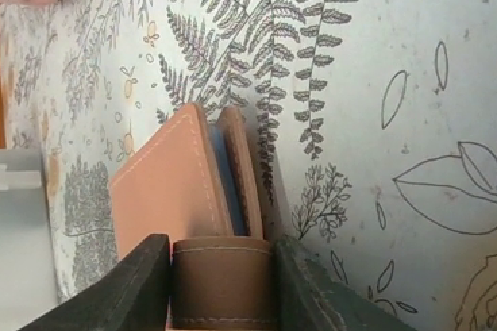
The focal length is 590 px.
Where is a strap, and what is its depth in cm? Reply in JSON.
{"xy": [226, 300], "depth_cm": 13.4}
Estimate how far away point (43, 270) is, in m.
0.379
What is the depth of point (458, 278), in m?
0.107
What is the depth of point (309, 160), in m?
0.145
